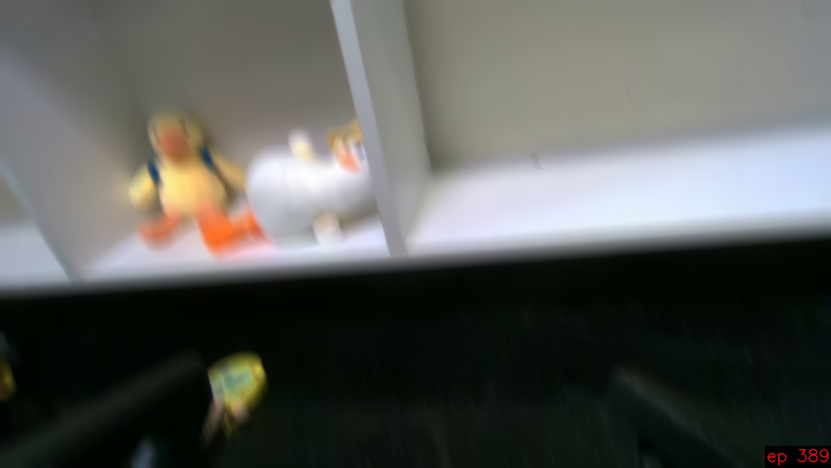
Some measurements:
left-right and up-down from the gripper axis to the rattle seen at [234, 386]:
6 inches left and 7 inches down.
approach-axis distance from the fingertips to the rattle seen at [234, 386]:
6 inches.
